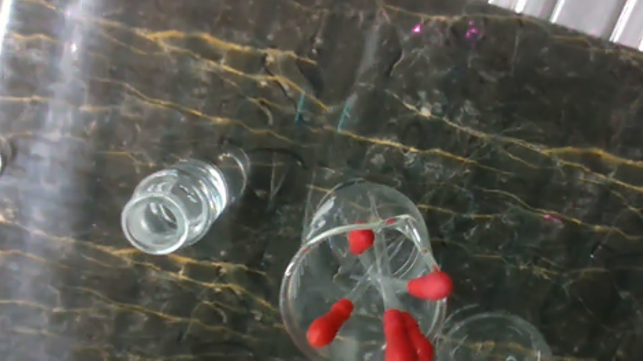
To grasp the small vial near <181, 198>, the gripper must open about 43 mm.
The estimated depth of the small vial near <181, 198> from the camera is 344 mm.
